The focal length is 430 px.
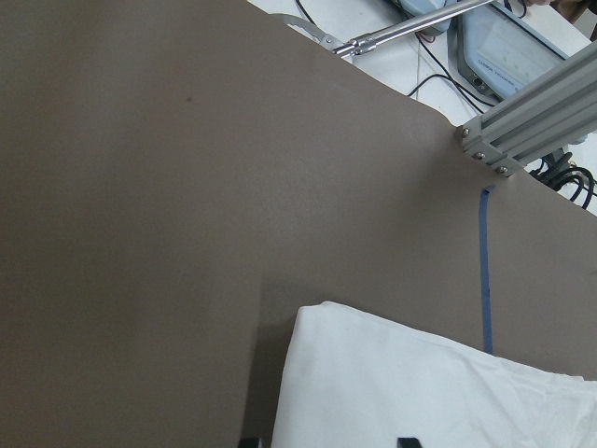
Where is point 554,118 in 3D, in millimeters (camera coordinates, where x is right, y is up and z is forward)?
(212, 90, 359)

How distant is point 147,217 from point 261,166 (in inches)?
3.42

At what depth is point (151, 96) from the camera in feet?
0.895

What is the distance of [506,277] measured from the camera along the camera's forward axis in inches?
15.32

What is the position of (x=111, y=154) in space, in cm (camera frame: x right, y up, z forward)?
(-10.7, 4.1, 24.7)

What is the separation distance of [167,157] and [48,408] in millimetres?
146

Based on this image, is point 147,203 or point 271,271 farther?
point 271,271

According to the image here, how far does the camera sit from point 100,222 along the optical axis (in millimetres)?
231

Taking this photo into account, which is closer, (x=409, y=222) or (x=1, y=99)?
(x=1, y=99)

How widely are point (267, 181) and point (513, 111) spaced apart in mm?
231

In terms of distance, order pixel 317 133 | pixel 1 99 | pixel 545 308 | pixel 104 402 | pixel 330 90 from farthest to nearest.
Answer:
pixel 545 308
pixel 330 90
pixel 317 133
pixel 1 99
pixel 104 402

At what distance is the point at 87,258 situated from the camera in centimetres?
22.2

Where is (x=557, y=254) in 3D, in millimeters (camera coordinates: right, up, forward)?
(264, -28, 443)

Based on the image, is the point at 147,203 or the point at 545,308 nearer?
the point at 147,203

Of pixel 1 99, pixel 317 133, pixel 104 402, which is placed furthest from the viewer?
pixel 317 133

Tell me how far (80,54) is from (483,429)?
0.367 metres

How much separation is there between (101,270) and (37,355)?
4.8cm

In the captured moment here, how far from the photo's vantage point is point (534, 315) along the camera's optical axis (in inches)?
15.39

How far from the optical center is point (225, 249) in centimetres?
26.2

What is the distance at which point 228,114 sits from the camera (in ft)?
0.975

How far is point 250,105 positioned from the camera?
0.310 m

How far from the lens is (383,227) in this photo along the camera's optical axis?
1.097 ft

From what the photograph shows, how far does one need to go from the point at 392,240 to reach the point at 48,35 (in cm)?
26.4
